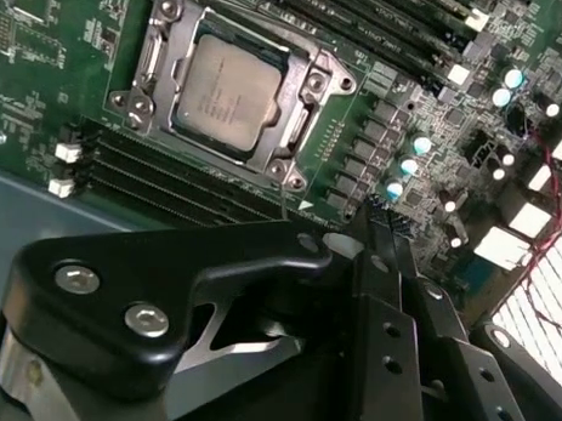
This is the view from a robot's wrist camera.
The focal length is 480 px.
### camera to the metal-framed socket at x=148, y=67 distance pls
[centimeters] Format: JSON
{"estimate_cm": 21.6}

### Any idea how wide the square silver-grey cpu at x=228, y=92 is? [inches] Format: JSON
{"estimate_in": 1.7}

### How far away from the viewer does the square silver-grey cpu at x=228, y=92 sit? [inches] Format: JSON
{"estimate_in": 8.7}

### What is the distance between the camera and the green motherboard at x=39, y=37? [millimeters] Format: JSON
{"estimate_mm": 216}

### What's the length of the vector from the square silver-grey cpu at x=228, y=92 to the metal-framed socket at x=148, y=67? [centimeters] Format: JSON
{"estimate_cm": 3.7}

